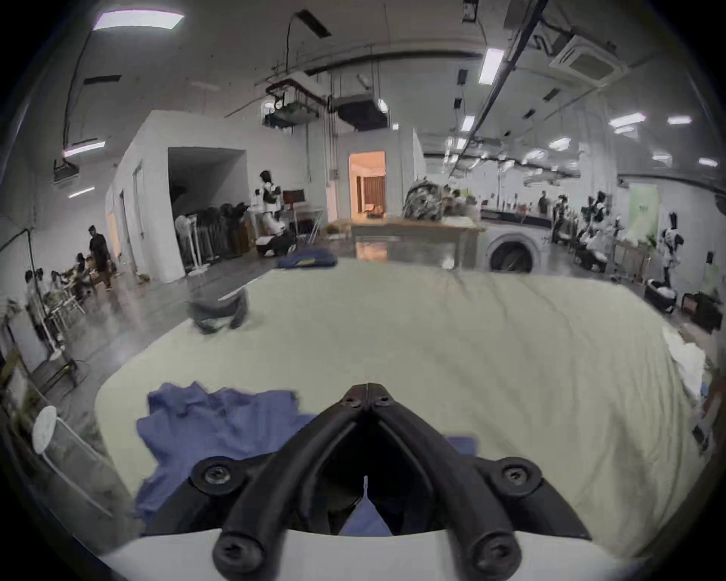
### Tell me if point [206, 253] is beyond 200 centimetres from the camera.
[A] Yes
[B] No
A

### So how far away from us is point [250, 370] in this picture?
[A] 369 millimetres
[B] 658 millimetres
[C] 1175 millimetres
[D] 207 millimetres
A

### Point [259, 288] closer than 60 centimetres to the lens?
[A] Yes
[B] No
B

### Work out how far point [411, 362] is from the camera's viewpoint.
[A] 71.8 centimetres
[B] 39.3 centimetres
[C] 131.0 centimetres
B

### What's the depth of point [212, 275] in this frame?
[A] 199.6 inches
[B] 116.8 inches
B

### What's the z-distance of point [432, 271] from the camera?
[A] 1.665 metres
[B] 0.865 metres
B

